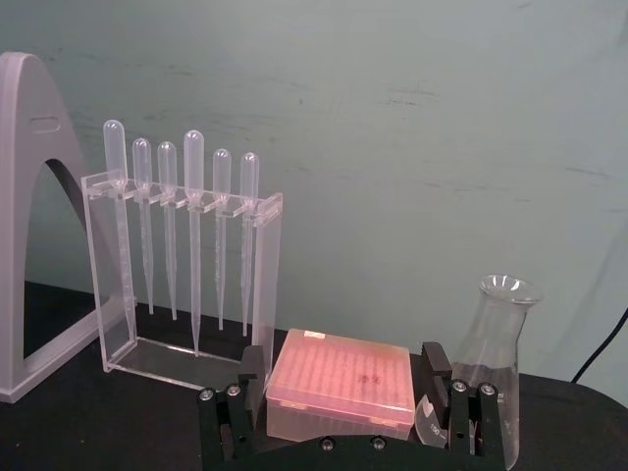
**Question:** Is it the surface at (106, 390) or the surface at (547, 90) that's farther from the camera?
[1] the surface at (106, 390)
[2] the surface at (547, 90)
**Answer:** [2] the surface at (547, 90)

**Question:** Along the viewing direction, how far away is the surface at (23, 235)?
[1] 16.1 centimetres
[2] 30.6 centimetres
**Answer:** [2] 30.6 centimetres

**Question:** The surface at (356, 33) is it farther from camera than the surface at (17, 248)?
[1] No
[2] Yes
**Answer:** [2] Yes

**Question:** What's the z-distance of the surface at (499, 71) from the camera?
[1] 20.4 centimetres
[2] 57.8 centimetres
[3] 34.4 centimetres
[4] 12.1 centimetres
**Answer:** [2] 57.8 centimetres

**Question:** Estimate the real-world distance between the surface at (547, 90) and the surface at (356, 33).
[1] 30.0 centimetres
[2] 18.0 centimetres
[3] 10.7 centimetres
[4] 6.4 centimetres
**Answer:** [1] 30.0 centimetres

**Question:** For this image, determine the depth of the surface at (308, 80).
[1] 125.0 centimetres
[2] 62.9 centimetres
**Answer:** [2] 62.9 centimetres

